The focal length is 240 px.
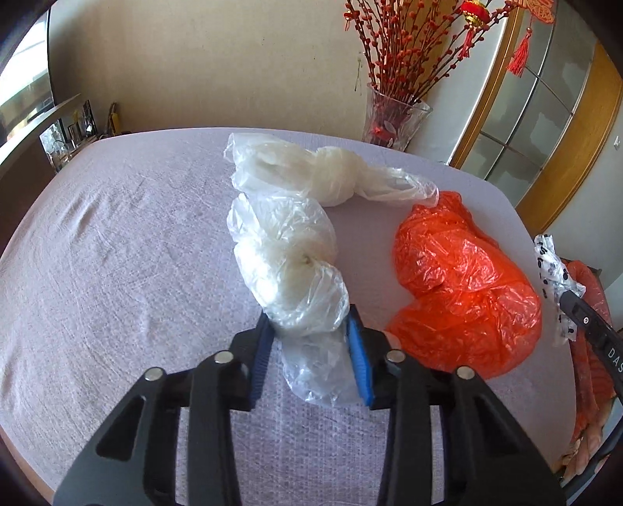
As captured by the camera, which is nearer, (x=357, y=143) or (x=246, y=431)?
(x=246, y=431)

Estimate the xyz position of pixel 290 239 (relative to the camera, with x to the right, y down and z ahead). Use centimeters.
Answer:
(-0.9, -0.7, 11.3)

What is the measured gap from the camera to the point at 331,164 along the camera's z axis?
15.6 centimetres

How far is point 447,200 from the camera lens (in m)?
0.184

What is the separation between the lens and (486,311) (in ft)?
0.357

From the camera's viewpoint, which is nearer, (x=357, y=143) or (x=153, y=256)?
(x=153, y=256)

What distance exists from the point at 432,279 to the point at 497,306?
46 millimetres

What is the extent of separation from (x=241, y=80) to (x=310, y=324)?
790 millimetres

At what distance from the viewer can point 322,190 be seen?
0.157 m

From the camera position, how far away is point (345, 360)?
101 mm

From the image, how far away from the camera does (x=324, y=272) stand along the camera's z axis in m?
0.107

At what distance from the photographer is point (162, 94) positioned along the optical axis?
586 millimetres

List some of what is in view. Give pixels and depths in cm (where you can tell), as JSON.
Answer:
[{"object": "purple tablecloth", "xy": [117, 253], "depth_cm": 13.5}, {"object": "knotted white plastic bag", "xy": [331, 175], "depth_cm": 15.6}, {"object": "crumpled clear plastic bag", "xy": [288, 265]}, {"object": "crumpled orange bag", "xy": [463, 280], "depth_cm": 12.1}]

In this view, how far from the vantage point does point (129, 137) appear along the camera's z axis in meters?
0.239

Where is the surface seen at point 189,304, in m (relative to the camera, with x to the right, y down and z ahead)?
(-0.070, 0.029, 0.125)

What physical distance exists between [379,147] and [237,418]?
30.1cm

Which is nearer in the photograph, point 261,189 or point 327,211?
point 261,189

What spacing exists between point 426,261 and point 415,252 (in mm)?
11
